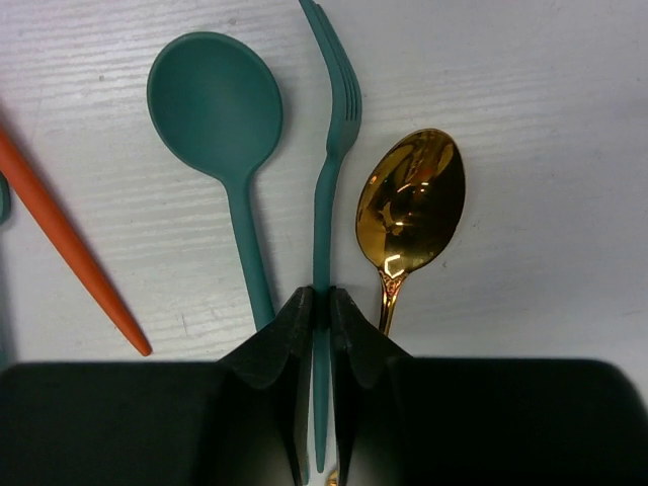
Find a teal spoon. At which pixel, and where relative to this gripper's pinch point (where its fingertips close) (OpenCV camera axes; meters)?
(215, 101), offset (-0.032, -0.063, -0.028)

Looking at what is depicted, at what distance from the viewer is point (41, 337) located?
15.6 centimetres

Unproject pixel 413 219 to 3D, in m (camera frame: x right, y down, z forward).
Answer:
(0.030, -0.007, 0.127)

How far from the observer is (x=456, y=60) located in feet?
0.423

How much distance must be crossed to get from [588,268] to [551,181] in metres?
0.037

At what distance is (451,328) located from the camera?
0.152 meters

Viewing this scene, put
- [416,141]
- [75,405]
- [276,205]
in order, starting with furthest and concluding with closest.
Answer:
[276,205] > [416,141] > [75,405]

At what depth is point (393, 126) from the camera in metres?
0.134

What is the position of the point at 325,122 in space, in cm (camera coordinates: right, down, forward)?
(0.2, -4.0, 13.4)

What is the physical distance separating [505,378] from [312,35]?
0.124m

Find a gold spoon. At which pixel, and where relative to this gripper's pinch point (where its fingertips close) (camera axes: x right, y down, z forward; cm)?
[410, 203], offset (2.8, -3.3, -2.4)

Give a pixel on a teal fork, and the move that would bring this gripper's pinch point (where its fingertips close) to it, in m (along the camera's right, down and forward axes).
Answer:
[339,91], offset (0.006, -0.069, -0.022)

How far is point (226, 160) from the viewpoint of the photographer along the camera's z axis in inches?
5.15

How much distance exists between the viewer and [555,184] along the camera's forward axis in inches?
5.43

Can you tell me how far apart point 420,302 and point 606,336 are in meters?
0.074

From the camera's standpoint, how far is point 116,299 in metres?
0.150

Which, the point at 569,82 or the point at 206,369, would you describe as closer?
the point at 206,369

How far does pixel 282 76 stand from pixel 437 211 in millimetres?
67

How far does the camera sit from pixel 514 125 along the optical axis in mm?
133
